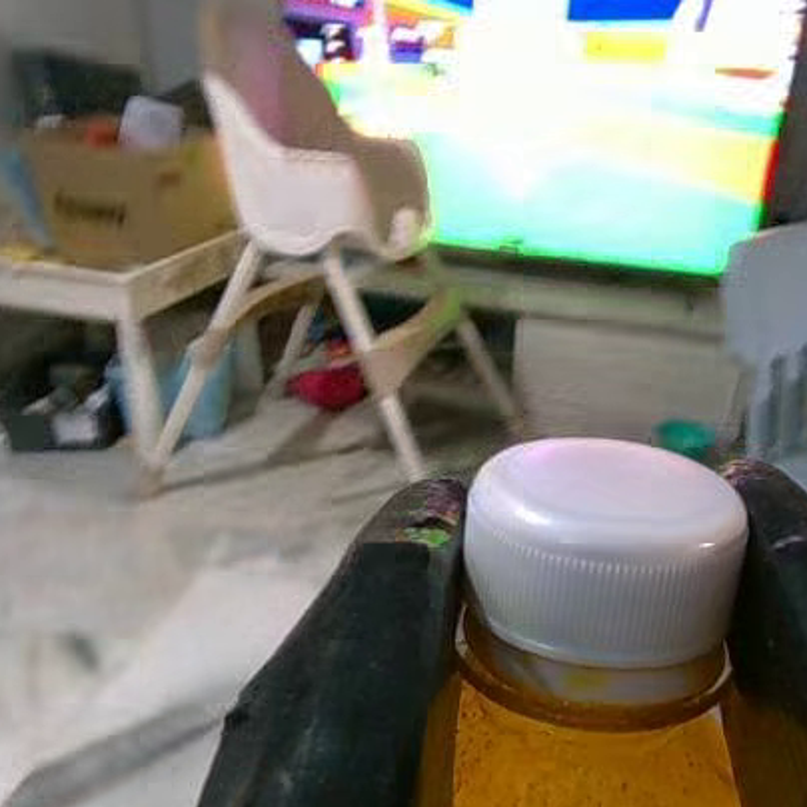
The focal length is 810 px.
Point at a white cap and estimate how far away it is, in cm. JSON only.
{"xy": [606, 544], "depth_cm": 7.2}
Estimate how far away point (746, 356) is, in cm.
112.0
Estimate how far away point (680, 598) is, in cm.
7.4
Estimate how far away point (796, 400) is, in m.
1.216
